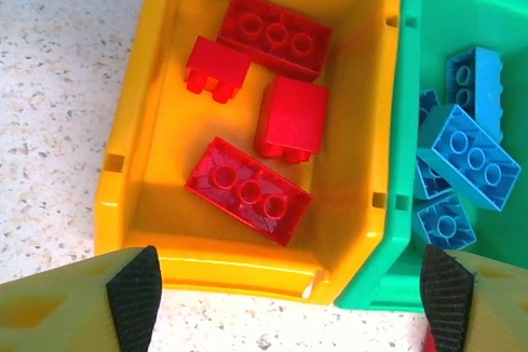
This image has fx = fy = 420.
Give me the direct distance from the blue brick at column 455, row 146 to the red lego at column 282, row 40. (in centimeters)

11.9 centimeters

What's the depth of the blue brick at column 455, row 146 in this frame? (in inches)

9.7 inches

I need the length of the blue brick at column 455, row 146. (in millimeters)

67 millimeters

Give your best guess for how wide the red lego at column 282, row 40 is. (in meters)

0.036 meters

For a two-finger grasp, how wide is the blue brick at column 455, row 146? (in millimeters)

36 millimeters

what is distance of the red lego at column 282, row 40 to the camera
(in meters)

0.252 meters

